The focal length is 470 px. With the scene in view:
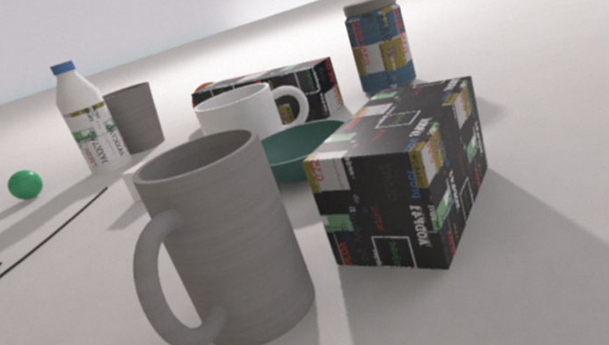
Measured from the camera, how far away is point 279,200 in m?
0.253

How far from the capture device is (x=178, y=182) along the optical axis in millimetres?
216

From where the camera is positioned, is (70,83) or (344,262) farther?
(70,83)

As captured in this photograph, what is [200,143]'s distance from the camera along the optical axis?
275 mm

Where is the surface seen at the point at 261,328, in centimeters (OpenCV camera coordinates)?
(-2.2, 8.1, 24.7)

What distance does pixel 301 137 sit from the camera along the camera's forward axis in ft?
1.642

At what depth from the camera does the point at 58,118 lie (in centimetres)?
165.2

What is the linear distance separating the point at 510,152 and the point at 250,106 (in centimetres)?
26.4

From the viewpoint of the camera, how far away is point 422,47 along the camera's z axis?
2.845 ft

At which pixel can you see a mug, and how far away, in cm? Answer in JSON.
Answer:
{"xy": [220, 244], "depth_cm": 22.8}

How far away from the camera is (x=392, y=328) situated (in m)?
0.230

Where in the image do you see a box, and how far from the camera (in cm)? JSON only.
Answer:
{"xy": [401, 176], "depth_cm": 24.2}

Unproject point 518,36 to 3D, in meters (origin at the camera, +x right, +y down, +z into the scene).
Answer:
(0.334, -0.212, 0.709)

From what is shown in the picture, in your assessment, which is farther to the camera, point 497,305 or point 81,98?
point 81,98

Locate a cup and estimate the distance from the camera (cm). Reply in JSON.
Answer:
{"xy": [135, 116], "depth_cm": 74.6}

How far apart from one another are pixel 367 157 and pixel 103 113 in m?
0.562

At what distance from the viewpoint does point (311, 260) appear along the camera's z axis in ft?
1.020

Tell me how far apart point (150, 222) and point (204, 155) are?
0.074m
